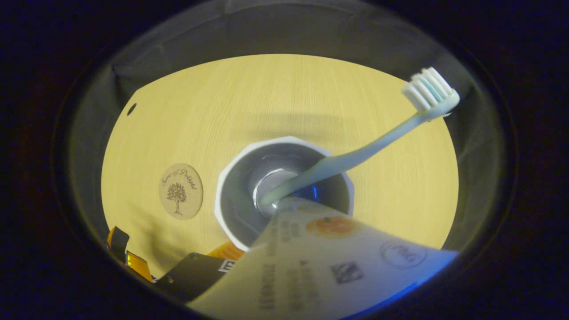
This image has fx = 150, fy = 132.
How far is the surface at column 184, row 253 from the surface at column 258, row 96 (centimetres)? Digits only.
30.7
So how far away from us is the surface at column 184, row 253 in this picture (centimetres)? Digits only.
13.3
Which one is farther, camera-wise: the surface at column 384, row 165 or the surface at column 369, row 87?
surface at column 369, row 87
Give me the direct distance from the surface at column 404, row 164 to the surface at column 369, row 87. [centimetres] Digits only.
18.1
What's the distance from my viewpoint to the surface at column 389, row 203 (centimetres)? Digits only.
15.5
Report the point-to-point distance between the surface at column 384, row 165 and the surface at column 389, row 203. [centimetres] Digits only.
6.2
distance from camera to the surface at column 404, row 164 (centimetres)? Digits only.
16.9
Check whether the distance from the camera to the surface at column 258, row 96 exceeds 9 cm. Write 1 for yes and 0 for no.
1
